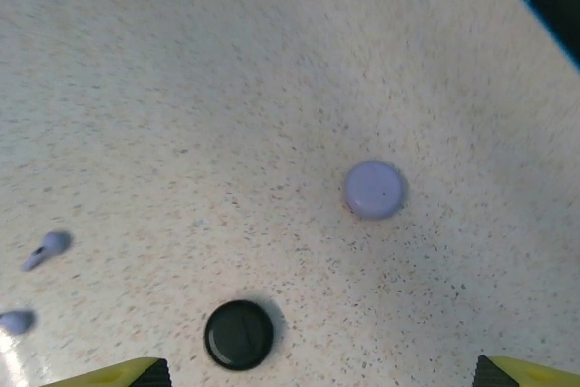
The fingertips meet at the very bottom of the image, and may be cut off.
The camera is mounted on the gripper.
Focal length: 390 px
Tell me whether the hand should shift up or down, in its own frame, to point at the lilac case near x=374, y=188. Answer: Down.
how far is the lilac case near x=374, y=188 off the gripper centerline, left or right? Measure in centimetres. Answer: Right: 4.6 cm.
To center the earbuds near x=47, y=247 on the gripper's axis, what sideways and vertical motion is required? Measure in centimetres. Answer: Left: 19.5 cm and down: 5.8 cm.
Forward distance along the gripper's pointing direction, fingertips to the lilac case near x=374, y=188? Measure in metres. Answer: 0.238 m.
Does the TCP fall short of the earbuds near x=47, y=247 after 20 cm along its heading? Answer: No.
